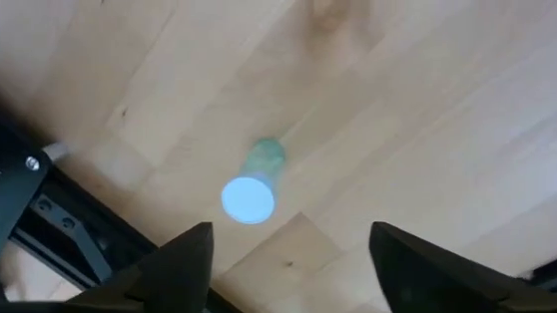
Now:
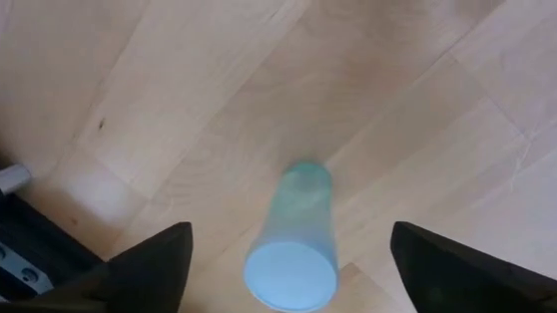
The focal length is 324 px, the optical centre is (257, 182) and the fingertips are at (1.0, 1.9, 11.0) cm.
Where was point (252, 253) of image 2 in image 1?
[225, 186]
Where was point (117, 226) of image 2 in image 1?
[131, 189]
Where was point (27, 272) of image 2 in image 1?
[66, 221]
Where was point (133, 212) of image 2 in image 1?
[143, 178]
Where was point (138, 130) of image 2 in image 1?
[150, 117]
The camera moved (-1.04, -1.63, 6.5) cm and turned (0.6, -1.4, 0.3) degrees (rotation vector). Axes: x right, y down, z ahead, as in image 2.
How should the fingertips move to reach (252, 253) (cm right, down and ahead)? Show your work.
Same point in image 1: (225, 186)
Lens distortion: small
With the camera's turn undone = (225, 186) rotated by (-0.6, 1.4, -0.3) degrees = (233, 190)
Parallax in y = 190 - 253 = -63 px
Pixels from centre = 190 - 182 = 8 px
Depth = (focal length · move down - pixels from centre · move ahead) / parallax = (324 · (-1.63) - 8 · 6.5) / (-63) = (-528.12 - 52) / (-63) = -580.12 / (-63) = 9.2 cm
Right of the camera = (x - centre x) · depth / focal length = (252 - 257) · 9.2 / 324 = -0.1 cm
Down from the camera = (y - centre y) · depth / focal length = (253 - 182) · 9.2 / 324 = 2.0 cm
From the fingertips = (right, down, depth) - fingertips = (-0.1, 2.0, 9.2) - (1.0, 1.9, 11.0) = (-1.1, 0.1, -1.8) cm
Is that point where the fingertips would close? yes
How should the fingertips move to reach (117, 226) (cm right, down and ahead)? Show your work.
Same point in image 1: (131, 189)
Lens distortion: small
With the camera's turn undone = (131, 189) rotated by (-0.6, 1.4, -0.3) degrees = (140, 193)
Parallax in y = 193 - 226 = -33 px
Pixels from centre = 193 - 182 = 11 px
Depth = (focal length · move down - pixels from centre · move ahead) / parallax = (324 · (-1.63) - 11 · 6.5) / (-33) = (-528.12 - 71.5) / (-33) = -599.62 / (-33) = 18.2 cm
Right of the camera = (x - centre x) · depth / focal length = (117 - 257) · 18.2 / 324 = -7.9 cm
Down from the camera = (y - centre y) · depth / focal length = (226 - 182) · 18.2 / 324 = 2.5 cm
From the fingertips = (right, down, depth) - fingertips = (-7.9, 2.5, 18.2) - (1.0, 1.9, 11.0) = (-8.9, 0.6, 7.2) cm
Is that point where the fingertips would close? no
